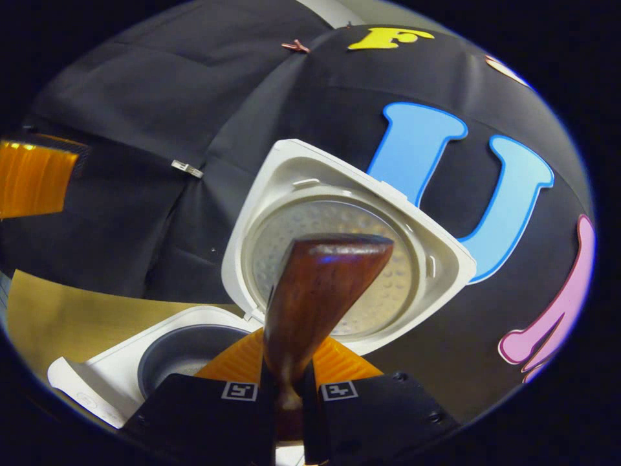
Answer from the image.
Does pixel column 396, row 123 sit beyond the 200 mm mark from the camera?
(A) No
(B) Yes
B
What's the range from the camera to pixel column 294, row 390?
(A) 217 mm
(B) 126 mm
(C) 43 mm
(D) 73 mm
D
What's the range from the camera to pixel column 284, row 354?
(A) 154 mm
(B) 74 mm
B
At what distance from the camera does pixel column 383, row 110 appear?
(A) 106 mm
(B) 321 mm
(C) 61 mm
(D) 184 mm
B
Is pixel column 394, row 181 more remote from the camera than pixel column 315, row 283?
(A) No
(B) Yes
B
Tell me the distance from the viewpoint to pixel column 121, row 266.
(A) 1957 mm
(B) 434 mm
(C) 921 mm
B
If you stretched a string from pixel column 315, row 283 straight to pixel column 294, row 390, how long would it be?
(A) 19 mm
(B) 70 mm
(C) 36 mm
B
